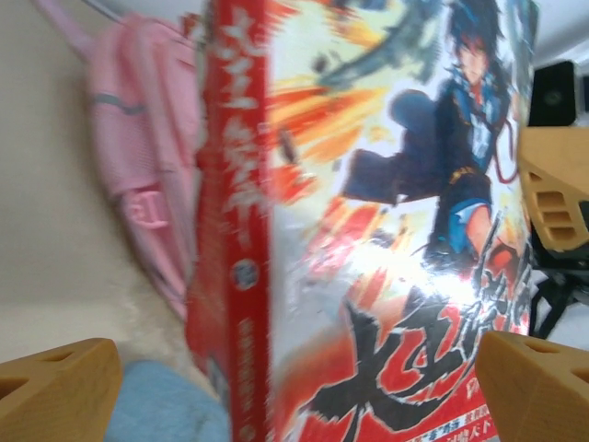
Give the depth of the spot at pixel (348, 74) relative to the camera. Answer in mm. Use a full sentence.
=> The distance between the lens and the spot at pixel (348, 74) is 95 mm.
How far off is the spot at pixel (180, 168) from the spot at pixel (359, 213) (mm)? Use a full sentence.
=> The spot at pixel (359, 213) and the spot at pixel (180, 168) are 275 mm apart.
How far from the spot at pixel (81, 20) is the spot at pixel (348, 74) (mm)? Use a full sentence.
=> The distance from the spot at pixel (348, 74) to the spot at pixel (81, 20) is 428 mm.
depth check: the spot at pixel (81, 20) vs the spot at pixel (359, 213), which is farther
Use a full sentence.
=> Of the spot at pixel (81, 20) and the spot at pixel (359, 213), the more remote from the camera is the spot at pixel (81, 20).
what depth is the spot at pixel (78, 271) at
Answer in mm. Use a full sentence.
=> Measured from the camera, the spot at pixel (78, 271) is 284 mm away.
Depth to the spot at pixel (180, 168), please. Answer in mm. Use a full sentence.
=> The z-distance from the camera to the spot at pixel (180, 168) is 345 mm.
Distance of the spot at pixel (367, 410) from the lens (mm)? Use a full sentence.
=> The distance from the camera to the spot at pixel (367, 410) is 123 mm.
